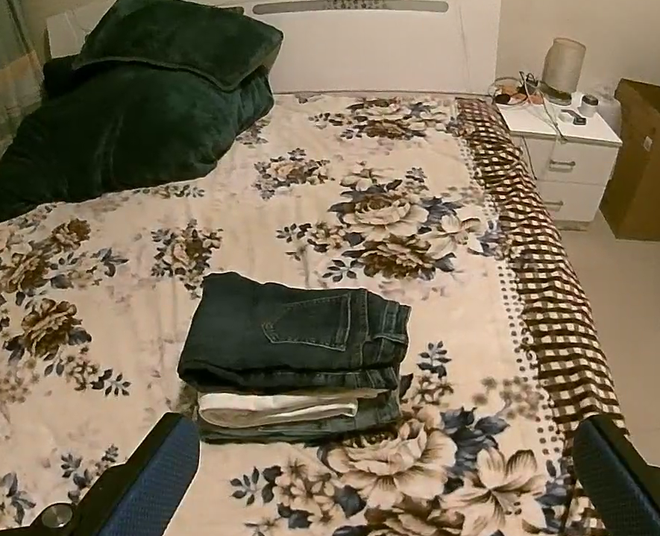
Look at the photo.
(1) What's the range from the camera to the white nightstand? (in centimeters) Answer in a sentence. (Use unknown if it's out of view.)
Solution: It's 136.8 cm away.
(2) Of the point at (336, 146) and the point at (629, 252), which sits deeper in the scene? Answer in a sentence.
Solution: My answer is the point at (629, 252).
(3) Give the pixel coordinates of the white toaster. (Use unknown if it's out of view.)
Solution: unknown
